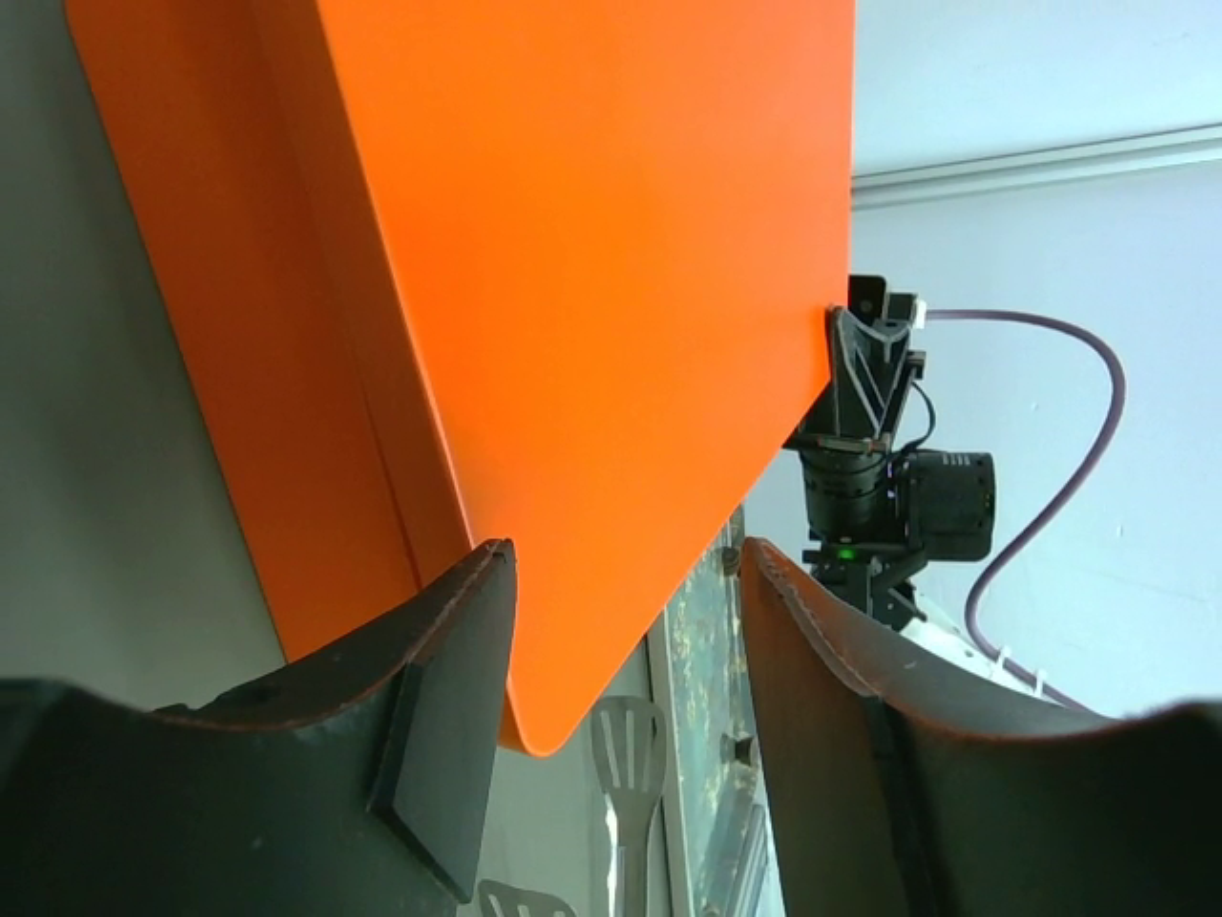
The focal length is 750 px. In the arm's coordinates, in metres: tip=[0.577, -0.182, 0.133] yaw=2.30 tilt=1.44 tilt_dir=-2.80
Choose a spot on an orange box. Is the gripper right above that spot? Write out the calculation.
Orange box: at (503, 262)
Going straight down, the gripper lands at: (353, 571)
Gap right in the picture ≈ -0.019 m, ignoring height (the point only appears right of the landing spot because of the viewpoint)
Gap up in the picture ≈ 0.060 m
Picture right, in the arm's axes = (cos(yaw), sin(yaw)) = (cos(2.30), sin(2.30)) = (-0.666, 0.746)
Picture up, in the arm's axes = (-sin(yaw), cos(yaw)) = (-0.746, -0.666)
Move = gap right · picture right + gap up · picture up = -0.019 · (-0.666, 0.746) + 0.060 · (-0.746, -0.666) = (-0.032, -0.054) m
Goal = tip + move = (0.577, -0.182) + (-0.032, -0.054) = (0.545, -0.236) m
Distance to move = √((-0.032)² + (-0.054)²) = 0.063 m
Lined up (within 0.02 m)? 0.063 ≥ 0.02, so no
